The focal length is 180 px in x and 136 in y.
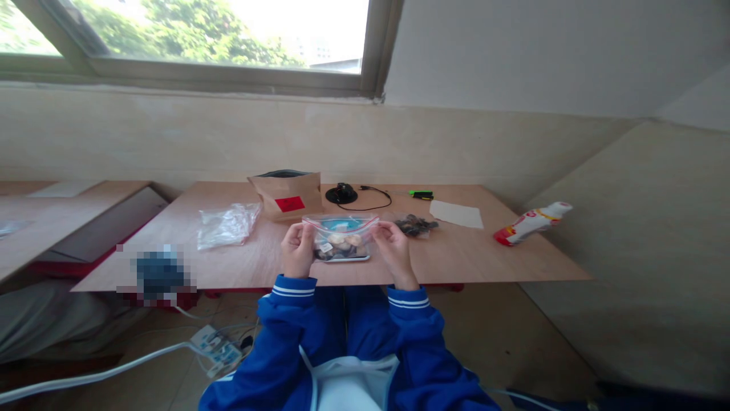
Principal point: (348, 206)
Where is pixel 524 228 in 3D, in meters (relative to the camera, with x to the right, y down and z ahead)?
(0.466, 0.076, 0.482)

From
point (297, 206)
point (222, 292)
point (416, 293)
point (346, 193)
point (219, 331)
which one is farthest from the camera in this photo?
point (222, 292)

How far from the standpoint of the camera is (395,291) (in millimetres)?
294

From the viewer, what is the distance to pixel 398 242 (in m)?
0.31

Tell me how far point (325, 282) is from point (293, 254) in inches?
7.57

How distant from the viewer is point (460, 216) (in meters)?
0.64

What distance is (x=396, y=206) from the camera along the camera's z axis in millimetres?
675

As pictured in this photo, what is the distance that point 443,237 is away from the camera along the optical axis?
1.813 ft

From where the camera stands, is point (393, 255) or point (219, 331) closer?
point (393, 255)

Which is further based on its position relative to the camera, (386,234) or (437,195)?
(437,195)

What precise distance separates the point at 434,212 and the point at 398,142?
1.154 feet

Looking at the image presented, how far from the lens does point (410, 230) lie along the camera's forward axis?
540mm

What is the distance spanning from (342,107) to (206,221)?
0.59 m

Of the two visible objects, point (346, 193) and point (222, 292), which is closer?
point (346, 193)

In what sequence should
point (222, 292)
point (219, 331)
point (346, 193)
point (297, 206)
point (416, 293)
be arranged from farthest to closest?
point (222, 292), point (219, 331), point (346, 193), point (297, 206), point (416, 293)

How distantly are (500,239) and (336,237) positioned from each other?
0.54m

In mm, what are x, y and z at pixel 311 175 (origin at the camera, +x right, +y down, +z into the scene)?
(-94, -107, 460)

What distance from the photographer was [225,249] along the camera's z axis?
0.49m

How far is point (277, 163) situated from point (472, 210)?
760mm

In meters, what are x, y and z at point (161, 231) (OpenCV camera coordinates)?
(-0.540, 0.093, 0.525)

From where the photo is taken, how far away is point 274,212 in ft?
1.78

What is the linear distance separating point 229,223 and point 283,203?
19.5 cm

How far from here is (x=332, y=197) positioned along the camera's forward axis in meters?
0.69
